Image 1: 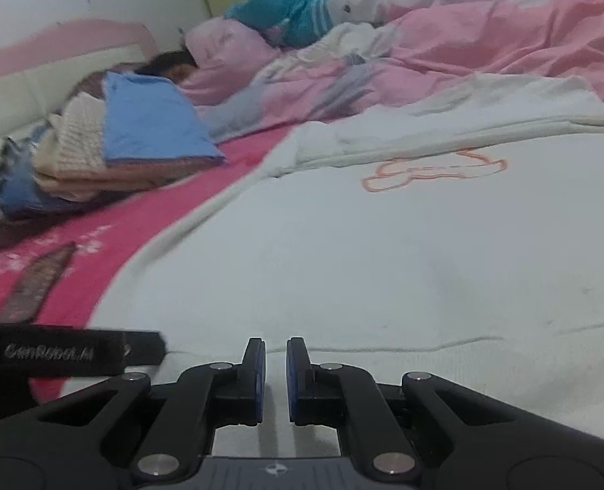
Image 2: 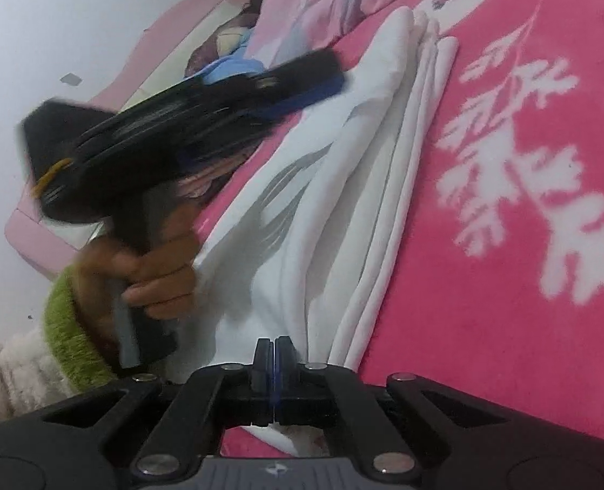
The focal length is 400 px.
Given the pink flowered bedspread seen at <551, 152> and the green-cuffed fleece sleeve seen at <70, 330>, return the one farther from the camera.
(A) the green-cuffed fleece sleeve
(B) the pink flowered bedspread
A
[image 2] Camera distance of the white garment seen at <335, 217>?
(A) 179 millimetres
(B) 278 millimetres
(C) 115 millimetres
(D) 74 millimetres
A
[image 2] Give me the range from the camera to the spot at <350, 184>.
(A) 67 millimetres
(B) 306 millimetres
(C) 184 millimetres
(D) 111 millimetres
C
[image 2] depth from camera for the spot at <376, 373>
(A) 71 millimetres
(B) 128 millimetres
B
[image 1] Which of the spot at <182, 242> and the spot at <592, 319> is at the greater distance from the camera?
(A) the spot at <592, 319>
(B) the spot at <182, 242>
B
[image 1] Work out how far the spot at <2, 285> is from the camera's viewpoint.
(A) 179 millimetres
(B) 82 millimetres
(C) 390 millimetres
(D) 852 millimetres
C
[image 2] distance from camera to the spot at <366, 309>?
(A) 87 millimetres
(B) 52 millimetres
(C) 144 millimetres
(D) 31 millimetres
C
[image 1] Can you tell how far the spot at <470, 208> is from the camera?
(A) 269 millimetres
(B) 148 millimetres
A
